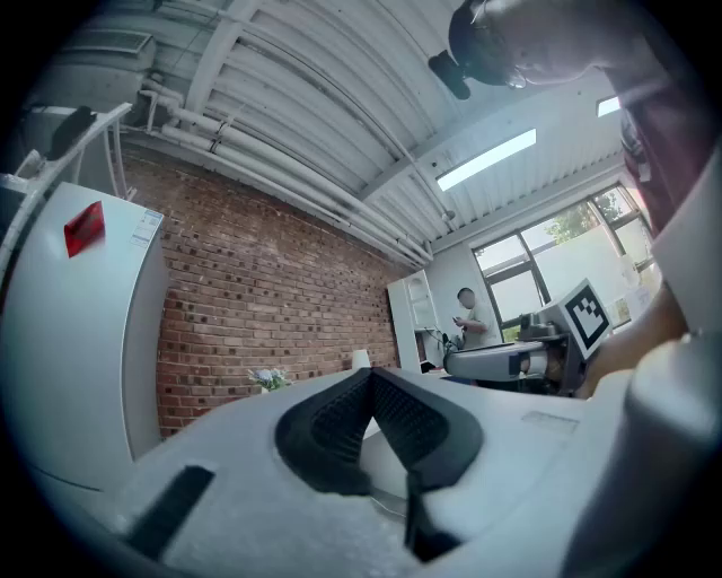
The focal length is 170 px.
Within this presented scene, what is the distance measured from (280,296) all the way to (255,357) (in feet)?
1.521

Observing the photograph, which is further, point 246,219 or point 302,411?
point 246,219

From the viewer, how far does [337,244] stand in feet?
6.143

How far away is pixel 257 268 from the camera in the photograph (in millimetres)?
1127

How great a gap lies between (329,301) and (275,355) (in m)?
0.658

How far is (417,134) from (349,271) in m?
1.593

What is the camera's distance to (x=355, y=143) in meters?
1.373

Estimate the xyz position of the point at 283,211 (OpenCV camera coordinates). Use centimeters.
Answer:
(-76.3, -71.0, 146.0)

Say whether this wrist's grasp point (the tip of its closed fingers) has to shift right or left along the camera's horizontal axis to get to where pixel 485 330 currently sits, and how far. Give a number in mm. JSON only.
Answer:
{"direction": "right", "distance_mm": 1257}

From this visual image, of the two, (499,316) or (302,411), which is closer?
(302,411)

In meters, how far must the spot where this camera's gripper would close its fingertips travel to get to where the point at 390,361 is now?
1.947

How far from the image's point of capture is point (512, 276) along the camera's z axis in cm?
235.8

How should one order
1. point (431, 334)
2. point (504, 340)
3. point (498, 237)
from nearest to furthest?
point (431, 334) < point (504, 340) < point (498, 237)

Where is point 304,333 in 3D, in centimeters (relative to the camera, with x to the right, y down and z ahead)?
(-45.8, 35.9, 123.7)

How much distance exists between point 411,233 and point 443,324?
1.653 metres

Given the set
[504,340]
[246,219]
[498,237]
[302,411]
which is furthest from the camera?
[498,237]

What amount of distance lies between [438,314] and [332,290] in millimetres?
2073

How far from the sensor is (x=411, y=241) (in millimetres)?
2349

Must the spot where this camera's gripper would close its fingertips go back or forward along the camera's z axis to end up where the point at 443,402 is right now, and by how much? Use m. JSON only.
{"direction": "back", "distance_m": 0.049}

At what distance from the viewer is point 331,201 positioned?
61.84 inches

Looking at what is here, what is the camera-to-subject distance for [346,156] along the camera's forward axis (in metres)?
1.490

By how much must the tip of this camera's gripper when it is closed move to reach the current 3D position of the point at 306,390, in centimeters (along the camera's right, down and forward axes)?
(-3.8, 0.1, -3.1)

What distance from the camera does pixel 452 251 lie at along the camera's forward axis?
2.890 metres

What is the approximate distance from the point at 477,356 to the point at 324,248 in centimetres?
169.1

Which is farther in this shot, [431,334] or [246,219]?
[431,334]

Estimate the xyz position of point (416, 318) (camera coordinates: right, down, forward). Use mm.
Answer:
(594, 367, 1870)

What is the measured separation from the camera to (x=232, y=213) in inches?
42.40
